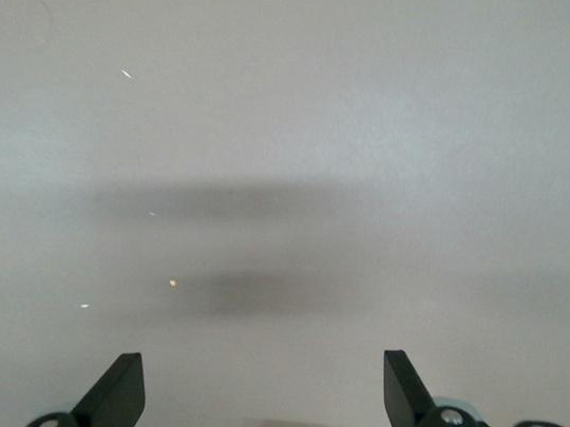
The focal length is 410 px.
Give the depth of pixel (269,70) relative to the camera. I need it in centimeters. About 32 cm.
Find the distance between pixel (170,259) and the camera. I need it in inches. The depth is 14 in.
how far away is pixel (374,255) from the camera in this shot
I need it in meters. About 0.33 m from the camera.
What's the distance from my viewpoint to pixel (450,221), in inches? Looks like 13 in.
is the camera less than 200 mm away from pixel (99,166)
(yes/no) No
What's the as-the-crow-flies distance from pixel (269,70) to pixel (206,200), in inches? 5 in or so.
